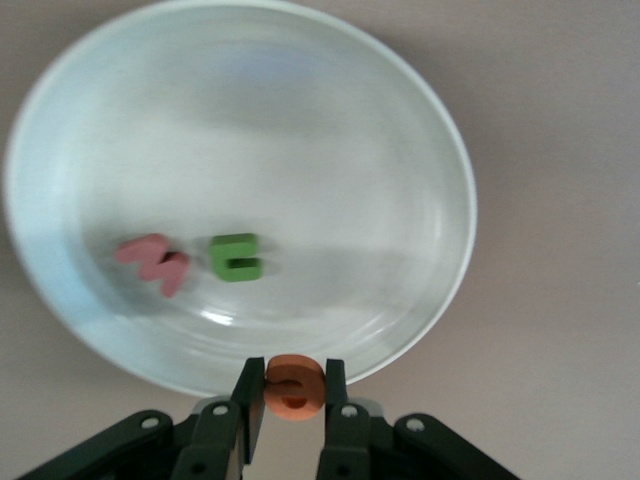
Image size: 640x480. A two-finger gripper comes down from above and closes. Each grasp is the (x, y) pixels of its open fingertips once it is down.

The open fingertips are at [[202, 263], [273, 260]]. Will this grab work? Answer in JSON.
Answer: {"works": true}

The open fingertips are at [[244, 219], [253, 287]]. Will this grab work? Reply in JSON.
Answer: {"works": true}

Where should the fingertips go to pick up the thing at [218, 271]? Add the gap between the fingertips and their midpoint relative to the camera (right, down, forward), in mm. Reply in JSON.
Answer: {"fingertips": [[187, 239], [282, 273]], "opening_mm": 51, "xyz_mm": [-43, 8, 196]}

